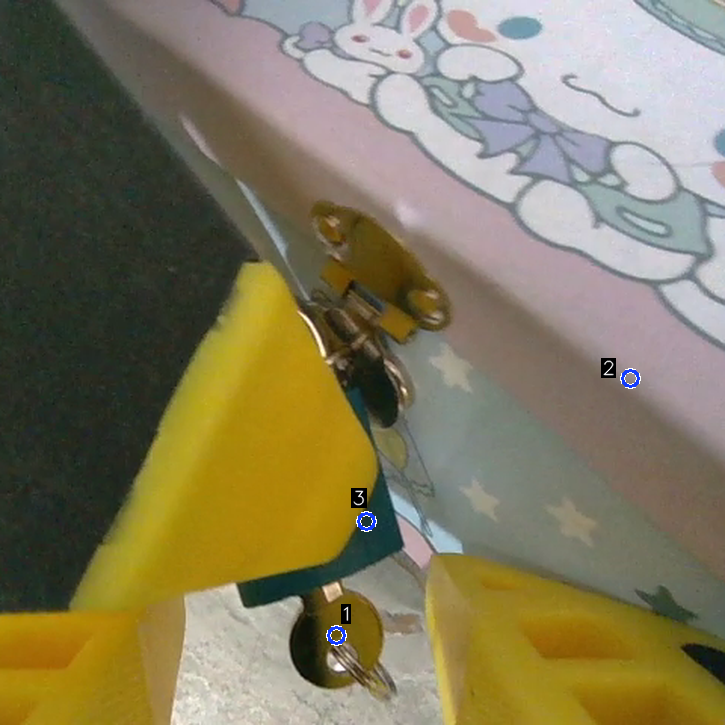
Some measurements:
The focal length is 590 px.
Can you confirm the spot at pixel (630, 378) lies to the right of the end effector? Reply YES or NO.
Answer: YES
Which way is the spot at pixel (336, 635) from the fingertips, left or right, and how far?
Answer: Right by 0.4 centimeters
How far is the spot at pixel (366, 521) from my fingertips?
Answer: 2.0 centimeters
